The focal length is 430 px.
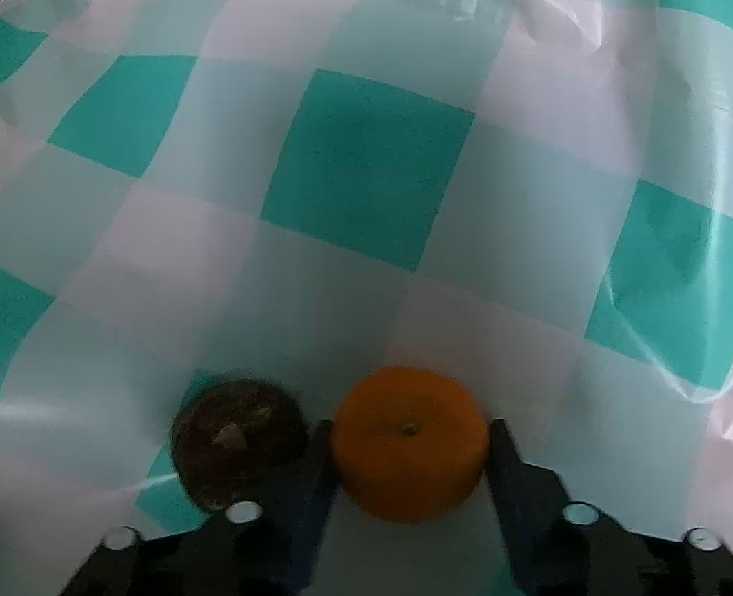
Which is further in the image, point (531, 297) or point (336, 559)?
point (531, 297)

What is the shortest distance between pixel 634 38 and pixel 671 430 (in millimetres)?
126

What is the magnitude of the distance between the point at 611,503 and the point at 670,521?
0.023 meters

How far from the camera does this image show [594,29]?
101 millimetres

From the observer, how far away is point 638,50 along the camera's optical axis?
0.093 meters

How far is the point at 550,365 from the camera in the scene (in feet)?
0.398

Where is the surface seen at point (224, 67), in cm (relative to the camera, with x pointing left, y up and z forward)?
(5.7, 8.9, 14.2)

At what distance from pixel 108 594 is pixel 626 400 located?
0.145 meters

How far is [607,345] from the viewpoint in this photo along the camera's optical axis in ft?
0.388

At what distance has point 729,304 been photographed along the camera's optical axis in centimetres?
9.6

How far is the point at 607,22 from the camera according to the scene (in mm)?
97

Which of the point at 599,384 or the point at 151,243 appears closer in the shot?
the point at 599,384

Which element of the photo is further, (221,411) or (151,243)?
(151,243)

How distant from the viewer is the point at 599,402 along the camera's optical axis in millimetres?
115

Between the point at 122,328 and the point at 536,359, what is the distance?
13.2 centimetres

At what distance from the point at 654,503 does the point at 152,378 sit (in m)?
0.159

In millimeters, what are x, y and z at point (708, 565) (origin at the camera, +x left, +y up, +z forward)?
(-62, -49, 47)

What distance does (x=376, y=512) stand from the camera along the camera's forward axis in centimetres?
9.9

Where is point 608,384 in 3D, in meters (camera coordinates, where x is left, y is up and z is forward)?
(-0.076, -0.027, 0.117)

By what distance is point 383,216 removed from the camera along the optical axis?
13.2cm
